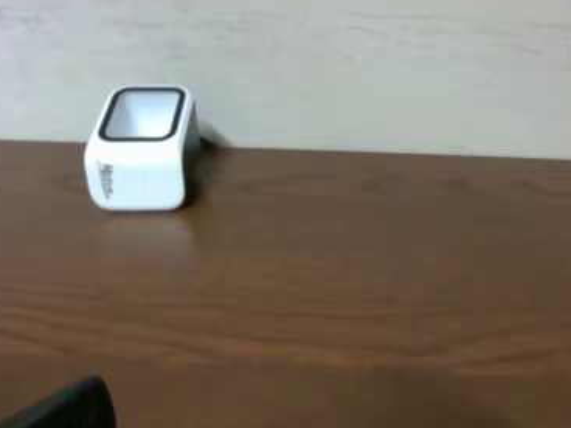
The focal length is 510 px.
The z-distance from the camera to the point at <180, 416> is 0.290 meters.
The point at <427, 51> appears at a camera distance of 0.535 meters.
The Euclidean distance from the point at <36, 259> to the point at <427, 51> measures 0.424 meters.
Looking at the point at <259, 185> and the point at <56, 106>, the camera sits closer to the point at <259, 185>.
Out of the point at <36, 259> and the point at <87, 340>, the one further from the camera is the point at <36, 259>.
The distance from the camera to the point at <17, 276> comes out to 0.421 meters.
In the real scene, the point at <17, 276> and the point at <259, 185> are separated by 0.232 meters, point to point.
